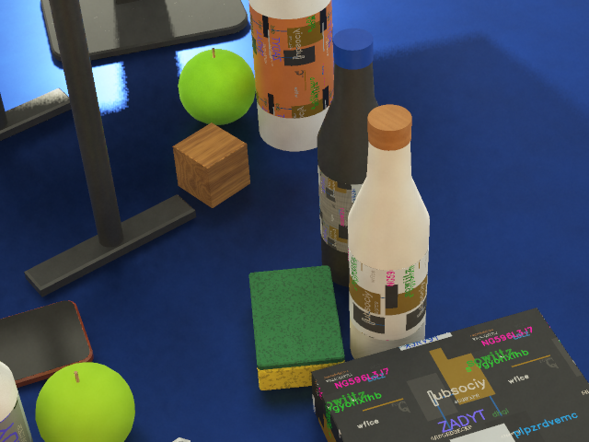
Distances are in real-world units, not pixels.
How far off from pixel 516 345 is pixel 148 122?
0.482 m

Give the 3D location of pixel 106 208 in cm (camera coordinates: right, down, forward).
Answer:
(-16.2, -1.1, 102.6)

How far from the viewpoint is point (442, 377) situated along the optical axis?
2.900ft

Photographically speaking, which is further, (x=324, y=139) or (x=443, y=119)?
(x=443, y=119)

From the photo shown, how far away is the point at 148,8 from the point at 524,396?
695mm

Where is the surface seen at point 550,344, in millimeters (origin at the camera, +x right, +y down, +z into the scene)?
(194, 93, 903)

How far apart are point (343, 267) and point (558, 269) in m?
0.186

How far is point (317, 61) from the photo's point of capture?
1.104m

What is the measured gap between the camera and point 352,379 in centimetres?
88.6

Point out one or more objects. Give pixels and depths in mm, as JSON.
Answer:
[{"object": "sponge", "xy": [294, 325], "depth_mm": 949}]

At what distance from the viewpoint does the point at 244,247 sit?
3.495 feet

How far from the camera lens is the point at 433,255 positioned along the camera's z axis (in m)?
1.046

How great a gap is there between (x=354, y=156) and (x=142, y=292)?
0.233 metres

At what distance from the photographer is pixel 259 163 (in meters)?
1.153

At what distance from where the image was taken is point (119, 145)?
1184 mm

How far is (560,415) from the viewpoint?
852 mm

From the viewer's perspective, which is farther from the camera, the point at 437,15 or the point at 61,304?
the point at 437,15
